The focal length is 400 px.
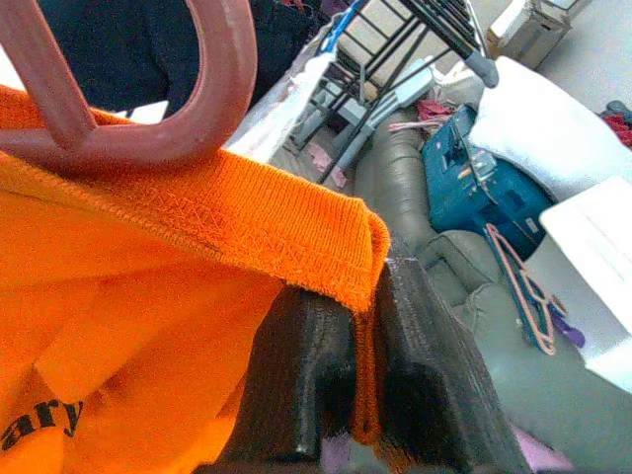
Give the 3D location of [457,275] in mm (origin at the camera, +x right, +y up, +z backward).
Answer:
(340, -101, -958)

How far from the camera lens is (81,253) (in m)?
0.099

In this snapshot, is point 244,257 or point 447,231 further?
point 447,231

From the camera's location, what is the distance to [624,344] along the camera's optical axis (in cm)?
79.5

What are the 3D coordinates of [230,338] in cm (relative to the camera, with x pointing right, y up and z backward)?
(-2.2, -2.8, -10.5)

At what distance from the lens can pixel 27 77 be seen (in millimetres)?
65

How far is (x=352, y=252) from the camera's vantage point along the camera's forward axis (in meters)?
0.072

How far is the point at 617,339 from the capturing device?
80.7 cm

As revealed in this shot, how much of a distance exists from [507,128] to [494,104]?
0.082 m

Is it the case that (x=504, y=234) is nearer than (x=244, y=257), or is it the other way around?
(x=244, y=257)

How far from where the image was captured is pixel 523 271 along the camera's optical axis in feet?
3.088

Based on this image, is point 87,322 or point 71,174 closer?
point 71,174

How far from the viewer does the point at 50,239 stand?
95mm

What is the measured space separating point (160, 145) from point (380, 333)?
1.97 inches

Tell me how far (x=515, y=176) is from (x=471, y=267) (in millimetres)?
296

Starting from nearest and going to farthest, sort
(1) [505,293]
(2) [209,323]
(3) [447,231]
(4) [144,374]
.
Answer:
(2) [209,323] → (4) [144,374] → (1) [505,293] → (3) [447,231]

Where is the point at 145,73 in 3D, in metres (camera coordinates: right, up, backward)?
(-0.237, 0.222, -0.551)

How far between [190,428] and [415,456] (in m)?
0.089

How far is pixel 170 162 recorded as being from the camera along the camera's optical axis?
71mm

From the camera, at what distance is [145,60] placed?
21.03 inches

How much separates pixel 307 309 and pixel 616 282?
3.219ft

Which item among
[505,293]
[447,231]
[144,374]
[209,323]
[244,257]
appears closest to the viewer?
[244,257]
